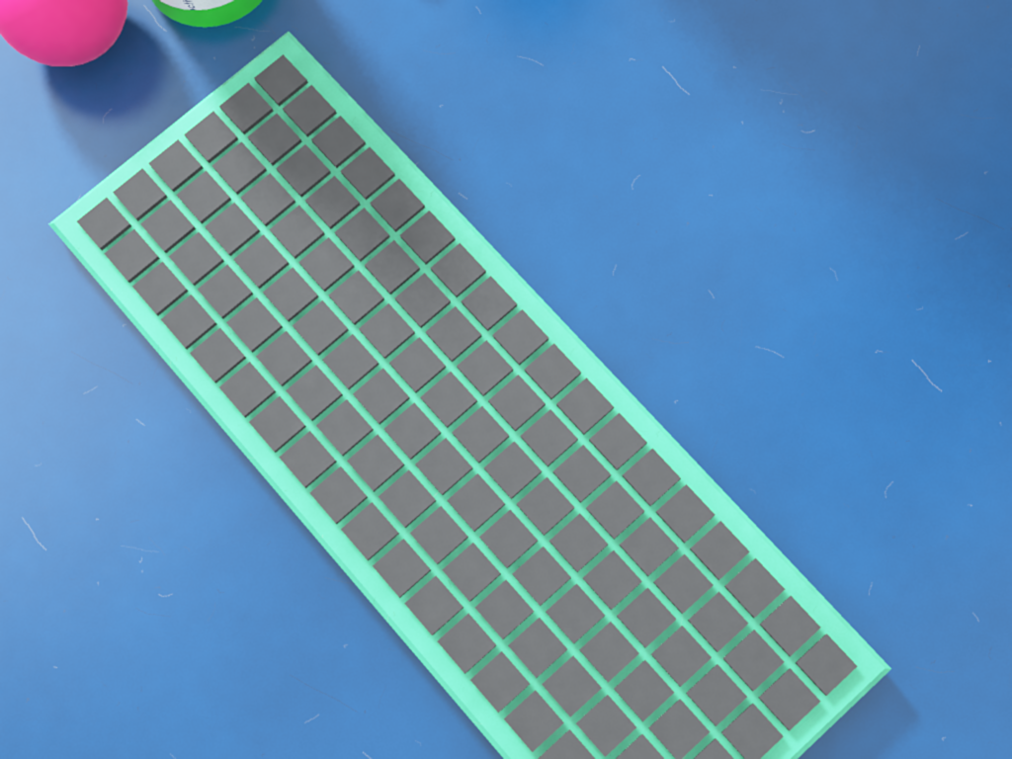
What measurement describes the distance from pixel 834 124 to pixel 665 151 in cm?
7.2

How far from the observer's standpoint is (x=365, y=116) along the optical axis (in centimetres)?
57.1

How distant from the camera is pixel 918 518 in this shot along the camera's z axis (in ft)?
1.753

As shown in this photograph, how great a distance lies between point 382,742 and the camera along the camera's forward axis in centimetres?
52.3

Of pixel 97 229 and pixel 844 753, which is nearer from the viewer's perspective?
pixel 844 753

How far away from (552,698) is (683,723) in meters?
0.049

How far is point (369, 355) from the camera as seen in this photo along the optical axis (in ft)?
1.780

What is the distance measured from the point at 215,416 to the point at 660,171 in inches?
8.27

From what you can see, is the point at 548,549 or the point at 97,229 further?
the point at 97,229

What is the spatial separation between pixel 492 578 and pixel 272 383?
0.387 ft

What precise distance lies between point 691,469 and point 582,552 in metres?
0.054

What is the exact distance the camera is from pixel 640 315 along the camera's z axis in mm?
559

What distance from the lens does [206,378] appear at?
54.6cm

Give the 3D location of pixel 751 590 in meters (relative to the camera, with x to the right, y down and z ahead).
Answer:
(0.093, 0.080, 0.514)

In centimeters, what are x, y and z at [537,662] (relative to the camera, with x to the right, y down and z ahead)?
(1.2, 10.6, 51.1)

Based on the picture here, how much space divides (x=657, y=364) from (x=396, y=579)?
137 millimetres

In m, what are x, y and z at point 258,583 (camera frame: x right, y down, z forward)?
(-0.098, 0.081, 0.539)

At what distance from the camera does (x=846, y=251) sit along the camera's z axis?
562mm

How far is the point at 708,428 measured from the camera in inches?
21.52

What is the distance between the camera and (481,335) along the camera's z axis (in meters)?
0.544
